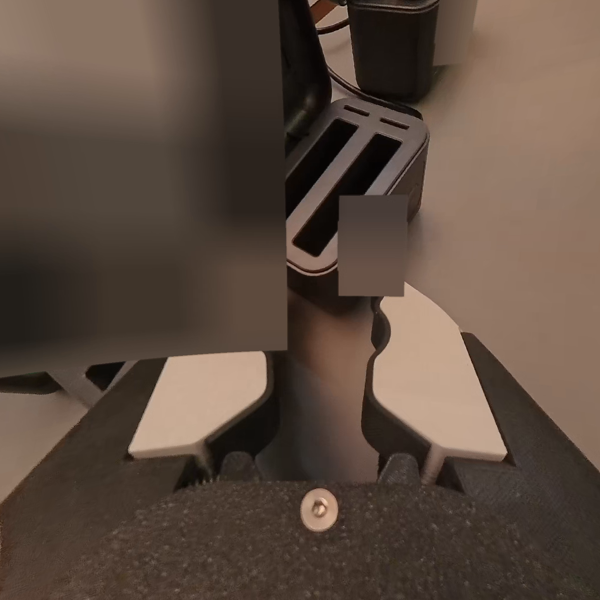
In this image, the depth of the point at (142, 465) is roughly 0.062 m.
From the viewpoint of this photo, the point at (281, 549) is 0.046 m away.
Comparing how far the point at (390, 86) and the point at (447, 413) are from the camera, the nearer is the point at (447, 413).
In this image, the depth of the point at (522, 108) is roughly 0.157 m.
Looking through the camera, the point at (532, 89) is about 0.159 m away.
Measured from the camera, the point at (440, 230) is 0.149 m away.
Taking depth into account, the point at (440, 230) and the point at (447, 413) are 0.108 m apart.
